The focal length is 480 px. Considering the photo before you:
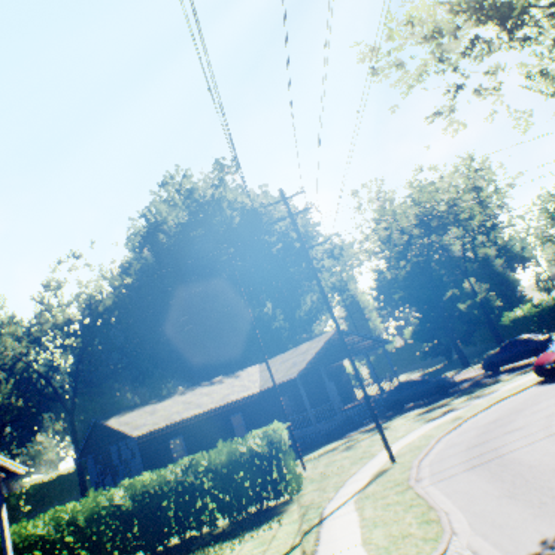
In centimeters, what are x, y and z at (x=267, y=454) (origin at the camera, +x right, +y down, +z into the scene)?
(-51, 719, 2096)

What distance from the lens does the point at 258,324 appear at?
2059 inches

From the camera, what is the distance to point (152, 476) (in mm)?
20058

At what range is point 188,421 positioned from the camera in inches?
1320

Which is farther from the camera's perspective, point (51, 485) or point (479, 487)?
point (51, 485)

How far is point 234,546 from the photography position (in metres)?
16.4

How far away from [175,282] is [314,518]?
3789 cm

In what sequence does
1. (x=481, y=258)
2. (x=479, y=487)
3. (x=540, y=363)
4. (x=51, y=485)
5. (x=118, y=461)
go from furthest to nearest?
1. (x=51, y=485)
2. (x=481, y=258)
3. (x=118, y=461)
4. (x=540, y=363)
5. (x=479, y=487)

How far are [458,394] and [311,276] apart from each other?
119 ft

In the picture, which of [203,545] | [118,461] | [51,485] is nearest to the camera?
[203,545]

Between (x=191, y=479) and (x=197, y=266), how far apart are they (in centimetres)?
3285

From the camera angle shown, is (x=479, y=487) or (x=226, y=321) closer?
(x=479, y=487)

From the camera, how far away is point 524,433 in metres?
16.8

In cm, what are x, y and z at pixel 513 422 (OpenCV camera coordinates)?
(850, 512, 1874)

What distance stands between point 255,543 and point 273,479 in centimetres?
382

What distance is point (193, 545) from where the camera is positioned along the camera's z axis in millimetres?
18638

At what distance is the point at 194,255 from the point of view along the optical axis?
162 ft

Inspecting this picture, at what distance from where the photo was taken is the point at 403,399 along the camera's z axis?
33.6m

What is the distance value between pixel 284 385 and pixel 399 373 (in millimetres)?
46231

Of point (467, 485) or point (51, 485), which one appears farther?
point (51, 485)

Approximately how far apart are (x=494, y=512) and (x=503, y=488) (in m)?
1.52

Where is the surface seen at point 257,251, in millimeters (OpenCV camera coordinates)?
(-2603, -3376, 56569)

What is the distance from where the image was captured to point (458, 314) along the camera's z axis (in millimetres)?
60703
